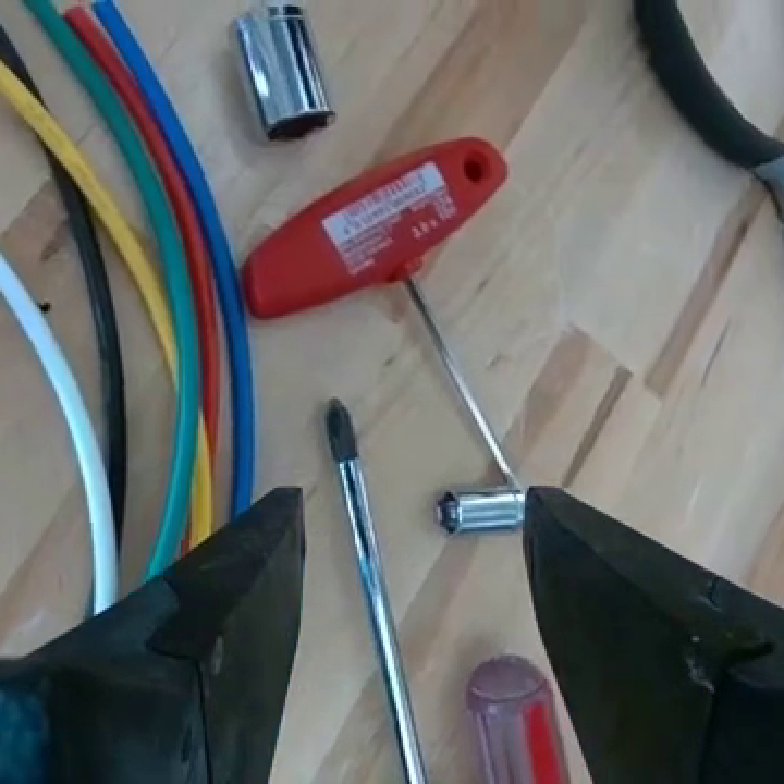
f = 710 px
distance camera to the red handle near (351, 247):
6.5 inches
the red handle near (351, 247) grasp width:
1.0 inches
